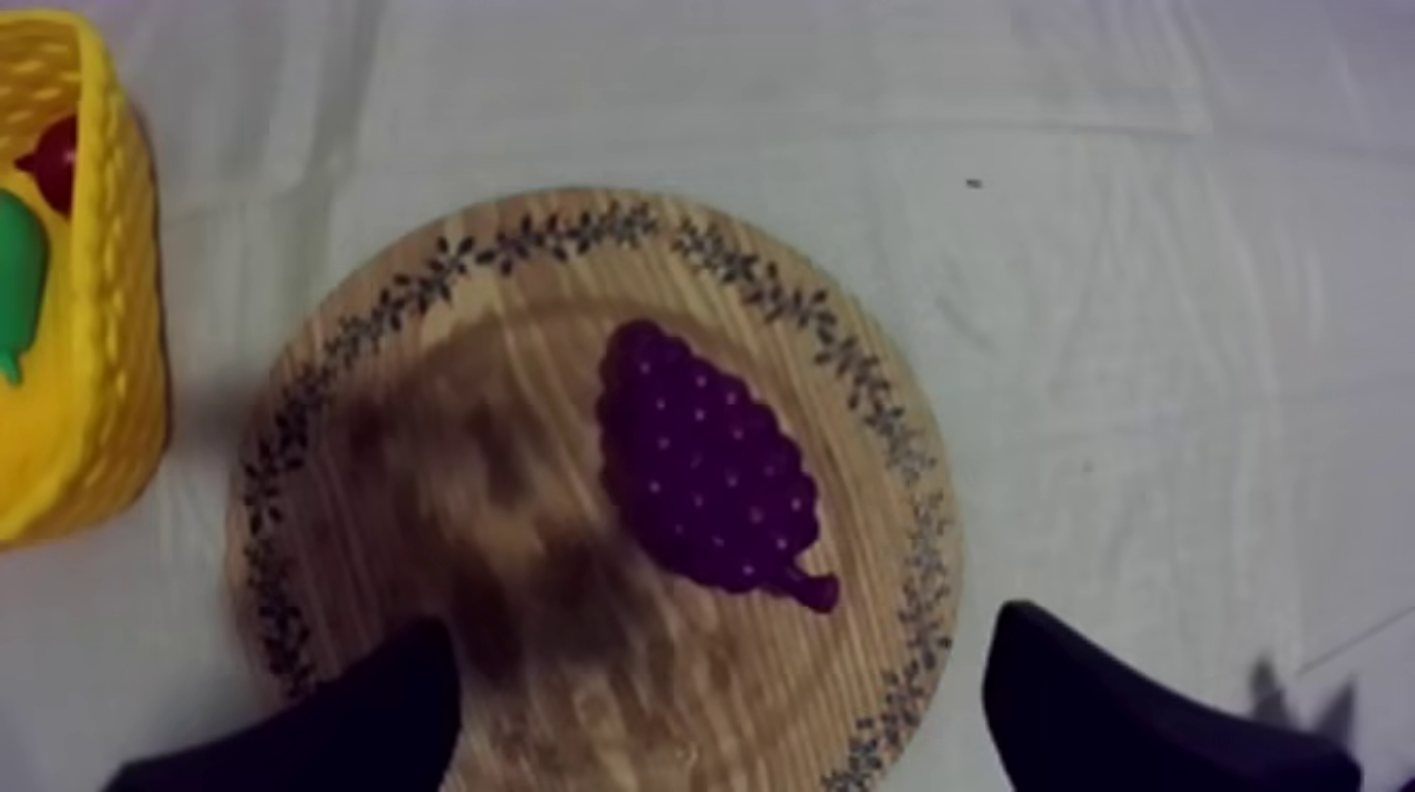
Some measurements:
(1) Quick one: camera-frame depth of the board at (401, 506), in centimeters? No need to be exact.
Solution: Approximately 35 centimeters.
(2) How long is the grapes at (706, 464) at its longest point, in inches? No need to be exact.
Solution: 6 inches end to end.
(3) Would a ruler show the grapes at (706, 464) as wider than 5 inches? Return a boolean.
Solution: false
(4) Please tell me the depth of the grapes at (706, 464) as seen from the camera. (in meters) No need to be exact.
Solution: Somewhere near 0.37 meters.
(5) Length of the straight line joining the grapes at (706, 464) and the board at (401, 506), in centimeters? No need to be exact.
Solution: About 14 centimeters.
